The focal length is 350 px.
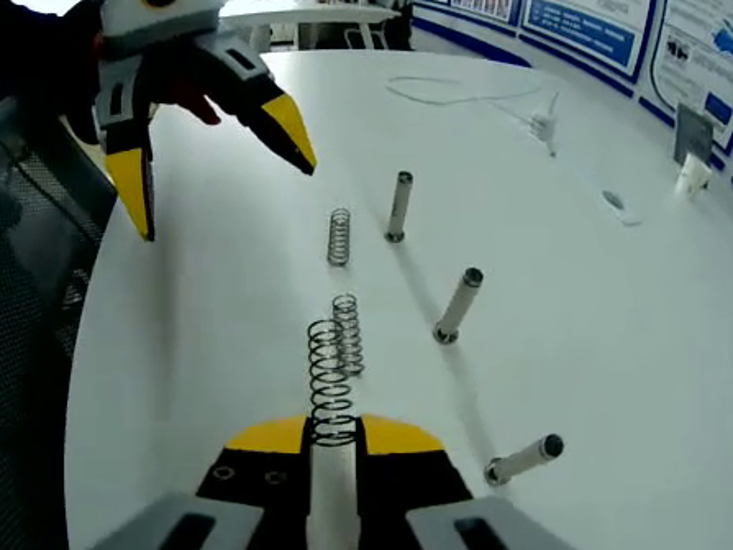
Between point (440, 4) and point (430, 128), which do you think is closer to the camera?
point (430, 128)

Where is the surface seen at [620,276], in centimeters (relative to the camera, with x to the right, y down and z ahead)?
(25.5, 0.6, 27.8)

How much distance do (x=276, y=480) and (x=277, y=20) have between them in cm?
224.7

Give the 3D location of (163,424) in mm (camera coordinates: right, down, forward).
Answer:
(-112, 87, 158)

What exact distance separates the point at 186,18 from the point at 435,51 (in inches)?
161.97

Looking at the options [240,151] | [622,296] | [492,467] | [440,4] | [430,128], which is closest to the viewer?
[492,467]

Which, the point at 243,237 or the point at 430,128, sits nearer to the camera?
the point at 243,237

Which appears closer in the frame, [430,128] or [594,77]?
[430,128]

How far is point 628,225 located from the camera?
343 mm

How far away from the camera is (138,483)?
0.131 meters

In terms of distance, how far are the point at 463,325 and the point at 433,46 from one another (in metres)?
4.172

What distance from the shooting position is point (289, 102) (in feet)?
0.560

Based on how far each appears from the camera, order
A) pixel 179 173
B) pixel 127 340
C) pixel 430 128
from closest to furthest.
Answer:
pixel 127 340 < pixel 179 173 < pixel 430 128

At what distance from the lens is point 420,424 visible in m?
0.180

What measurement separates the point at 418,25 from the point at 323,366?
4.585 metres

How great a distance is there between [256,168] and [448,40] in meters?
3.780

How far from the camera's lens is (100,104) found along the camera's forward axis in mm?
131

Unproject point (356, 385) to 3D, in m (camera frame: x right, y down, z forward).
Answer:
(-0.005, 0.063, 0.192)

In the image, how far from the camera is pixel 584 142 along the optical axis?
1.662 ft

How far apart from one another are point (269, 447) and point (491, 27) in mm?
3443

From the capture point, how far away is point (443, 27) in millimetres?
3032

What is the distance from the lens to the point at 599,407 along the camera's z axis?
0.619 ft

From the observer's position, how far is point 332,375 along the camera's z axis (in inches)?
7.60
